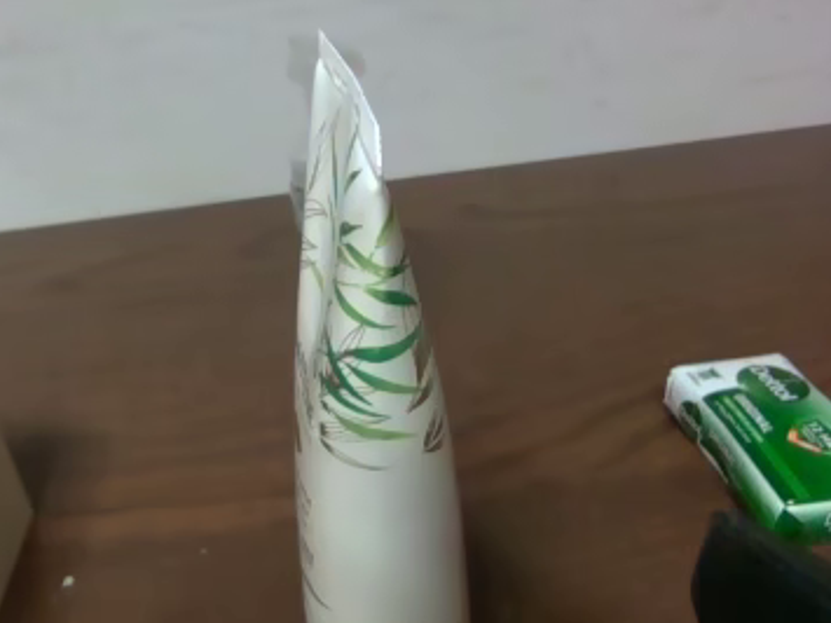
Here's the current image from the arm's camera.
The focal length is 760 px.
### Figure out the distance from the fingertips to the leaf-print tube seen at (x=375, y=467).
The fingertips are 3.2 in from the leaf-print tube seen at (x=375, y=467).

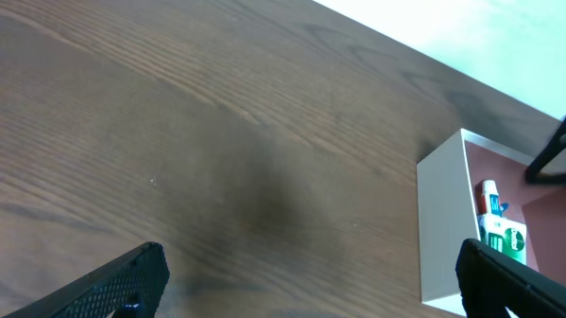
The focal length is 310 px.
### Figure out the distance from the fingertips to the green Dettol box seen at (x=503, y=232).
The fingertips are 14.7 in from the green Dettol box seen at (x=503, y=232).

